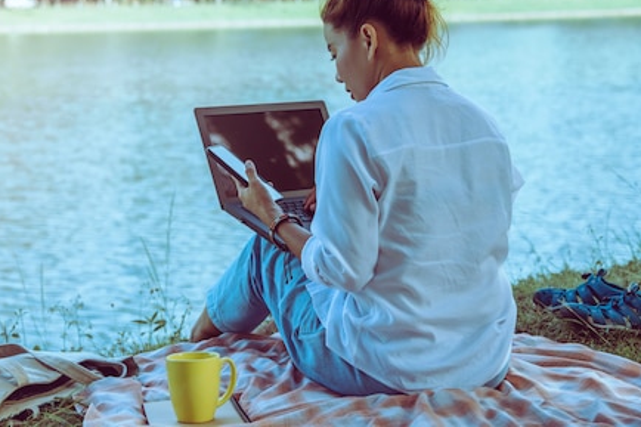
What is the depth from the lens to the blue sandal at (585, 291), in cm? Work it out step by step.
Edges: (533, 300), (625, 289)
Real size across the view ≈ 22.1 cm
Size in the image = √((625 − 533)² + (300 − 289)²) = 93 px
Focal length ≈ 1190 px
Distance from the camera = focal length × real size / size in the image = 1190 × 22.1 / 93 = 282.8 cm
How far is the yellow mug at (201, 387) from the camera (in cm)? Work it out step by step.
Edges: (201, 350), (201, 423)
Real size across the view ≈ 12.5 cm
Size in the image = 423 − 350 = 73 px
Distance from the camera = focal length × real size / size in the image = 1190 × 12.5 / 73 = 203.8 cm
